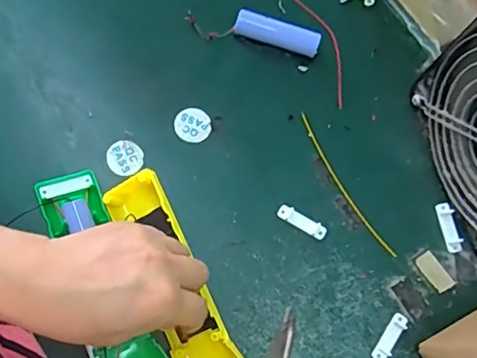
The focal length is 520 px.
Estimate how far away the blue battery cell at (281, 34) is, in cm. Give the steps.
Edge pixels: (235, 21), (319, 47)
True size ≈ 6.8 cm
Size in the image = sqrt((319 - 235)^2 + (47 - 21)^2) = 88 px
Distance = focal length * true size / size in the image = 520 * 6.8 / 88 = 40.2 cm
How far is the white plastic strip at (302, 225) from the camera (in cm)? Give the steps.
Edge pixels: (278, 208), (326, 236)
True size ≈ 4.0 cm
Size in the image = sqrt((326 - 278)^2 + (236 - 208)^2) = 56 px
Distance = focal length * true size / size in the image = 520 * 4.0 / 56 = 37.1 cm
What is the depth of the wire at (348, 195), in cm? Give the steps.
Edge pixels: (300, 115), (393, 258)
True size ≈ 12.7 cm
Size in the image = sqrt((393 - 300)^2 + (258 - 115)^2) = 171 px
Distance = focal length * true size / size in the image = 520 * 12.7 / 171 = 38.6 cm
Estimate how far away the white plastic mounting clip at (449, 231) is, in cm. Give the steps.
Edge pixels: (441, 203), (458, 253)
True size ≈ 3.9 cm
Size in the image = sqrt((458 - 441)^2 + (253 - 203)^2) = 53 px
Distance = focal length * true size / size in the image = 520 * 3.9 / 53 = 38.3 cm
